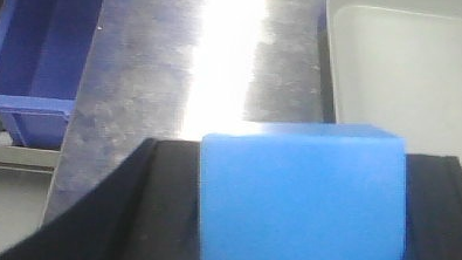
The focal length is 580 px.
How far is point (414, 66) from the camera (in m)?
0.37
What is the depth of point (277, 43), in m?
0.37
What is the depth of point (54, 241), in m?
0.08
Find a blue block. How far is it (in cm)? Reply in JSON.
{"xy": [303, 202], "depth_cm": 9.6}
